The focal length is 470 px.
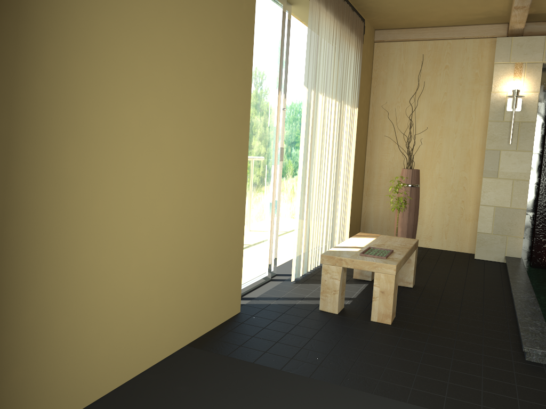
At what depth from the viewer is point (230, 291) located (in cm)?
303

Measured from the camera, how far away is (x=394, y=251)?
3520mm

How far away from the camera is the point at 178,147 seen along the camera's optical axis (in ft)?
7.80

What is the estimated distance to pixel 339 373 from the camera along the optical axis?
2386 mm

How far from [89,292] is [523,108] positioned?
479 cm

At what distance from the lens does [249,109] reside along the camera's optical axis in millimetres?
3045

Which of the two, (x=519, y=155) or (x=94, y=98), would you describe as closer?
(x=94, y=98)

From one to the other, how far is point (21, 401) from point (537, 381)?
237 cm

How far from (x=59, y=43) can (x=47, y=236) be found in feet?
2.26

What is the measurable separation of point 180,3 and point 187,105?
1.59ft

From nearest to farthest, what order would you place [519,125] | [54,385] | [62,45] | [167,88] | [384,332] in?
[62,45] → [54,385] → [167,88] → [384,332] → [519,125]

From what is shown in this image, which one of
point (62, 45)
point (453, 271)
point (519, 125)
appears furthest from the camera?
point (519, 125)

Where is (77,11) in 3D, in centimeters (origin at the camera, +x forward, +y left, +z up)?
(174, 72, 68)

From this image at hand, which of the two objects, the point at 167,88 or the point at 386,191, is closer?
the point at 167,88

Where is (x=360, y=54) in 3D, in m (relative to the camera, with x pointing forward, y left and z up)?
(5.24, -0.97, 1.59)

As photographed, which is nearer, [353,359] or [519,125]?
[353,359]

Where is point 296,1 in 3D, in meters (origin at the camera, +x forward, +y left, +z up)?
(3.87, -0.19, 1.60)

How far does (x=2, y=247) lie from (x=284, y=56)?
292 centimetres

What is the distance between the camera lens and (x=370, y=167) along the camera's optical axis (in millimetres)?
6052

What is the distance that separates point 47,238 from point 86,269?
0.80ft

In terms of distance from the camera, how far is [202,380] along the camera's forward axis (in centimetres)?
223

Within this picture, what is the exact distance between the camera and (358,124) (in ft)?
18.4

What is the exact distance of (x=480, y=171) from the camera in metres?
5.53
